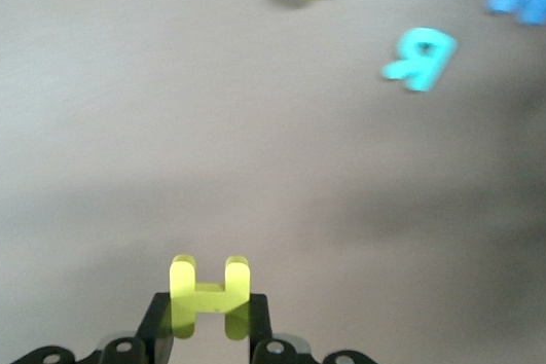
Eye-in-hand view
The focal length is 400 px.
Prompt: Teleop here, how wide is the teal foam letter at <427, 49> so I can set the jaws? Use inches. Roughly is fine. Digits only.
Response: 1

